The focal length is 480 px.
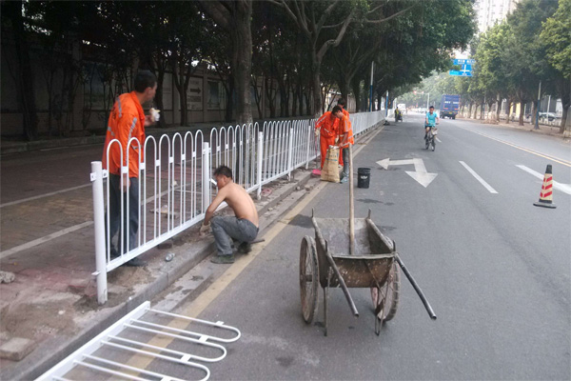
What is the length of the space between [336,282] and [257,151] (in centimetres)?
461

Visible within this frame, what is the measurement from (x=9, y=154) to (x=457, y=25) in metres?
24.2

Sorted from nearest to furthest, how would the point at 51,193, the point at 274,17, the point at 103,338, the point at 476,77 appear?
1. the point at 103,338
2. the point at 51,193
3. the point at 274,17
4. the point at 476,77

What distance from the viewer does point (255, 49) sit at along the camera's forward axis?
2658 centimetres

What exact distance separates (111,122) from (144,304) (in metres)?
1.61

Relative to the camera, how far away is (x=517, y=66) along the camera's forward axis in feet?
121

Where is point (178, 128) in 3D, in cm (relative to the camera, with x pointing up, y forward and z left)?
(280, 2138, 482)

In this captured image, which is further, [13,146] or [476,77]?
[476,77]

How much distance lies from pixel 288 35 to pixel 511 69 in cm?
2543

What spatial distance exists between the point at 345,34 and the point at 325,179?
12.9 m

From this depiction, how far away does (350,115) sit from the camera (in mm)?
19625

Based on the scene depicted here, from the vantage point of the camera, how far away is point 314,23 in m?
15.3

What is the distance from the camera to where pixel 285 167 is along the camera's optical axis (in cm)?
962

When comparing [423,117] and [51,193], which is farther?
[423,117]

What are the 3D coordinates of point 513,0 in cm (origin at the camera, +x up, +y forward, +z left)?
(1694, 4241, -2034)

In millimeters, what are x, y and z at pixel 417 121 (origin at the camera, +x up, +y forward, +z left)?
(7631, 52562, -14577)

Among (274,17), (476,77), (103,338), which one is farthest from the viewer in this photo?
(476,77)

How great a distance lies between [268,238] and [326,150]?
4.62m

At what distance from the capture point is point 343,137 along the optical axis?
10391 millimetres

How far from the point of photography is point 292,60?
95.8ft

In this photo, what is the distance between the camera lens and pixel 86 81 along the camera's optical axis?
50.6ft

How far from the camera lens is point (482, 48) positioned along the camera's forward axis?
173 ft

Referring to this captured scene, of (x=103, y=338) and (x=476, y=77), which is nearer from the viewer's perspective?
(x=103, y=338)
